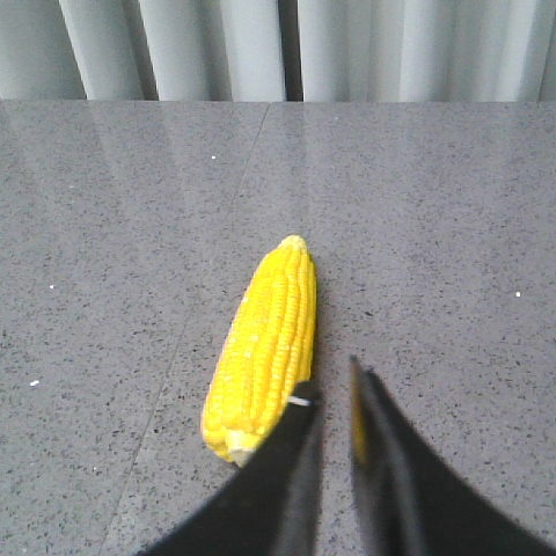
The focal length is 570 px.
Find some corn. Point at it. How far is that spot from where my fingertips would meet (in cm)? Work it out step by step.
Where the fingertips would meet: at (343, 421), depth: about 11.7 cm
Corn: at (266, 352), depth: about 29.9 cm
Ahead = object depth - fingertip depth = 29.9 - 11.7 = 18.2 cm
Right of the fingertips: about -3.5 cm
Down from the fingertips: about 1.4 cm
Distance = sqrt(ahead^2 + right^2 + down^2) = sqrt(18.2^2 + (-3.5)^2 + 1.4^2) = 18.6 cm
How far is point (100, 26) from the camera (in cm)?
64.6
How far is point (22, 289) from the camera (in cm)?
41.6
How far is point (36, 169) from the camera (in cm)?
55.7
